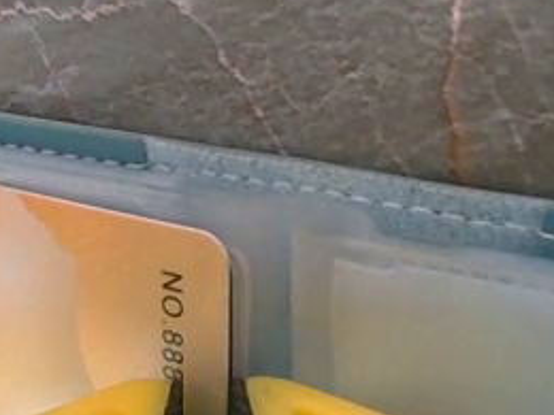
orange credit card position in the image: column 50, row 290
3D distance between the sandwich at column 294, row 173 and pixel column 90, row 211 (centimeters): No sandwich in view.
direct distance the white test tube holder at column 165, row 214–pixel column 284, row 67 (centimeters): No white test tube holder visible.
